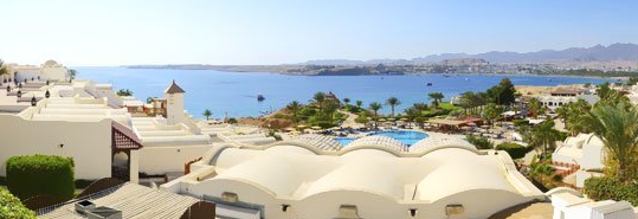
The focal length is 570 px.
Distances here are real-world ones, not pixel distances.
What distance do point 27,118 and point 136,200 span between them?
40.8ft

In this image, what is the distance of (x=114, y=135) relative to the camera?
19728 mm

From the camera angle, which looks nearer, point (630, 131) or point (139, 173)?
point (630, 131)

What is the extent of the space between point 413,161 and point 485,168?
2.26 metres

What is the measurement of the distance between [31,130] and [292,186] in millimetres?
9313

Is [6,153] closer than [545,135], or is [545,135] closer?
[6,153]

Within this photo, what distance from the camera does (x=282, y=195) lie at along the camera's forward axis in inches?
599

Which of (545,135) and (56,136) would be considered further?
(545,135)

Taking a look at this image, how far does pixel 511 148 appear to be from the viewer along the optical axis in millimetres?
46285

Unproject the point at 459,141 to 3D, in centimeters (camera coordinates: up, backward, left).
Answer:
(-108, -1879, -478)

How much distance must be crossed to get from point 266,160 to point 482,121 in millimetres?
60560

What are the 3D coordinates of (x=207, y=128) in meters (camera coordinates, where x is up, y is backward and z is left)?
(-1.30, -40.99, 7.65)

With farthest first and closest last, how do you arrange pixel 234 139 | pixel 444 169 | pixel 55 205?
pixel 234 139
pixel 444 169
pixel 55 205

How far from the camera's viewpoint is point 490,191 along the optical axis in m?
14.1

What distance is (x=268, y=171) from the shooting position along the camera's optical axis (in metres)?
16.2

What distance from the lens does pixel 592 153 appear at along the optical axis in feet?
85.8

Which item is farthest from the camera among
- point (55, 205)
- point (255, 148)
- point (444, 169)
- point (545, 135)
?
point (545, 135)

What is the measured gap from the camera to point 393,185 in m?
15.4

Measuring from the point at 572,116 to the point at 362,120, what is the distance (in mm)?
33661

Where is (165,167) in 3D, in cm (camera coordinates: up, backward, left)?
(-224, -2301, 590)

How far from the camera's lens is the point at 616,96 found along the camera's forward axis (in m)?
61.0

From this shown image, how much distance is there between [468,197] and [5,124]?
14826 mm

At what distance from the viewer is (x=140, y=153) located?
22.7 m
